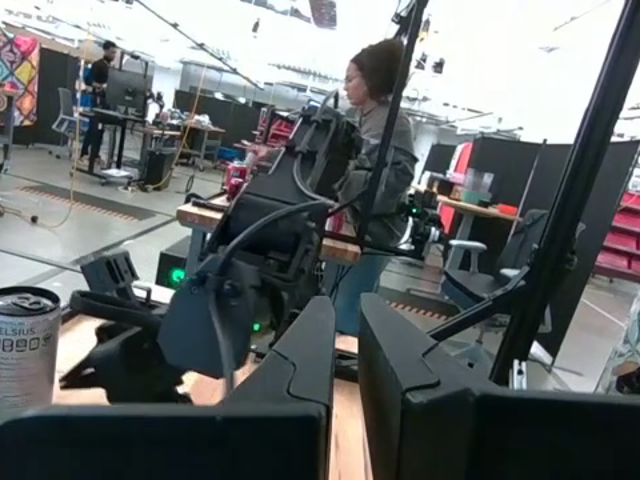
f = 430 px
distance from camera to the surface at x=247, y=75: 512 cm
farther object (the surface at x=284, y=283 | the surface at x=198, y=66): the surface at x=198, y=66
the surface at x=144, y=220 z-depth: 444 cm
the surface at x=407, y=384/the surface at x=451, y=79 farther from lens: the surface at x=451, y=79
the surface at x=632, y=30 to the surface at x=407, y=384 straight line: 76 cm
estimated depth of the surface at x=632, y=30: 61 cm
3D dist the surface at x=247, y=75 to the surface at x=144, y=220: 213 cm
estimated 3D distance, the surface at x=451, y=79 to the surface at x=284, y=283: 517 cm
